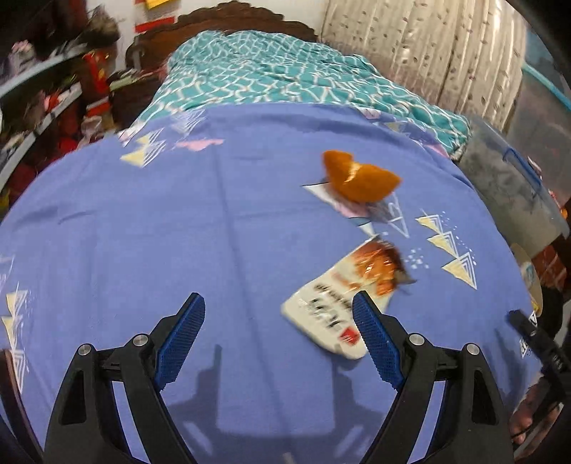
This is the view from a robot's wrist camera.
- point (x=115, y=265) distance from viewpoint: 177 millimeters
- excess range of point (x=412, y=198) relative to point (x=293, y=404): 176 millimeters
- point (x=209, y=81) distance from lens: 689 millimeters
- point (x=437, y=322) to point (x=386, y=286) straight line: 87 millimeters
